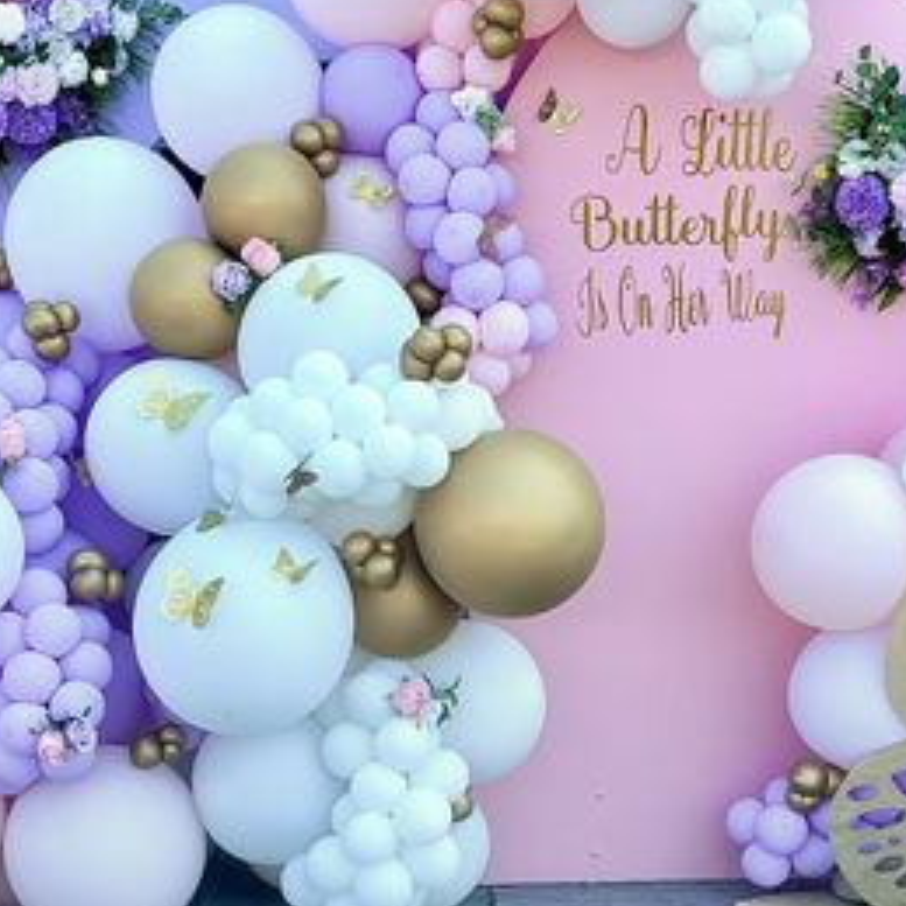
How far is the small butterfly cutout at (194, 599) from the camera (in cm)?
222.5
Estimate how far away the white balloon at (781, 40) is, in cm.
241.4
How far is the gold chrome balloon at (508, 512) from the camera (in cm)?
226.2
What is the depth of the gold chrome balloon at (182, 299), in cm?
245.6
